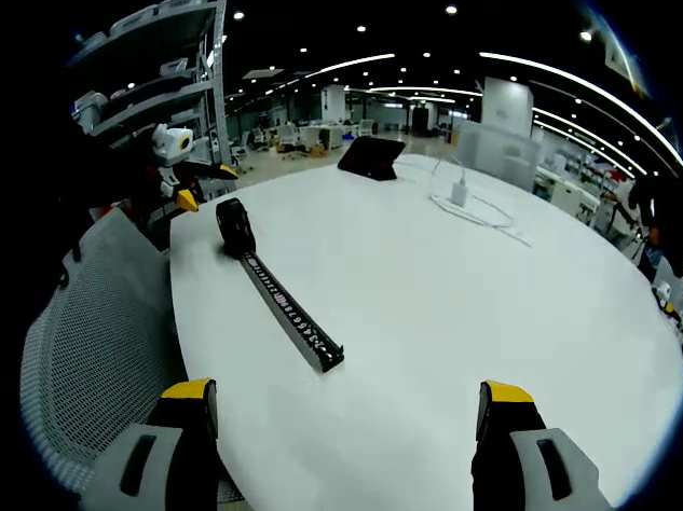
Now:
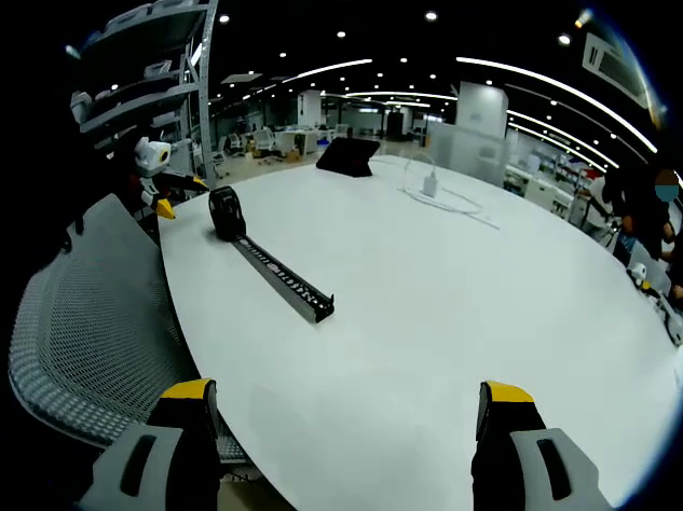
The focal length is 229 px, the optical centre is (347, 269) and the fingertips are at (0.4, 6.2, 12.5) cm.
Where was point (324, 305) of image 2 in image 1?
[333, 355]
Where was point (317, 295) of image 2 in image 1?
[326, 341]
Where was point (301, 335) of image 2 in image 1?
[306, 386]
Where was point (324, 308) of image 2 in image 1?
[332, 358]
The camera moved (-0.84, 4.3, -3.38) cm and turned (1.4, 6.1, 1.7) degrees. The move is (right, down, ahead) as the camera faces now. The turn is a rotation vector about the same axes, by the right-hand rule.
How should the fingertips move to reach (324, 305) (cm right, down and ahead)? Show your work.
Same point in image 1: (333, 355)
Lens distortion: small
Corrected for the turn = (333, 355) rotated by (-1.4, -6.1, -1.7) degrees = (311, 363)
Parallax in y = 363 - 305 = 58 px
Pixels from centre = 363 - 269 = 94 px
Depth = (focal length * move down - pixels from centre * move ahead) / parallax = (229 * 4.3 - 94 * (-3.38)) / 58 = (984.7 - (-317.72)) / 58 = 1302.42 / 58 = 22.5 cm
Right of the camera = (x - centre x) * depth / focal length = (324 - 347) * 22.5 / 229 = -2.3 cm
Down from the camera = (y - centre y) * depth / focal length = (305 - 269) * 22.5 / 229 = 3.5 cm
From the fingertips = (right, down, depth) - fingertips = (-2.3, 3.5, 22.5) - (0.4, 6.2, 12.5) = (-2.7, -2.7, 10.0) cm
Between the fingers? no
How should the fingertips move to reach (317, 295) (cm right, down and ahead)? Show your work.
Same point in image 1: (326, 341)
Lens distortion: small
Corrected for the turn = (326, 341) rotated by (-1.4, -6.1, -1.7) degrees = (303, 349)
Parallax in y = 349 - 295 = 54 px
Pixels from centre = 349 - 269 = 80 px
Depth = (focal length * move down - pixels from centre * move ahead) / parallax = (229 * 4.3 - 80 * (-3.38)) / 54 = (984.7 - (-270.4)) / 54 = 1255.1 / 54 = 23.2 cm
Right of the camera = (x - centre x) * depth / focal length = (317 - 347) * 23.2 / 229 = -3.0 cm
Down from the camera = (y - centre y) * depth / focal length = (295 - 269) * 23.2 / 229 = 2.6 cm
From the fingertips = (right, down, depth) - fingertips = (-3.0, 2.6, 23.2) - (0.4, 6.2, 12.5) = (-3.4, -3.6, 10.7) cm
Between the fingers? no
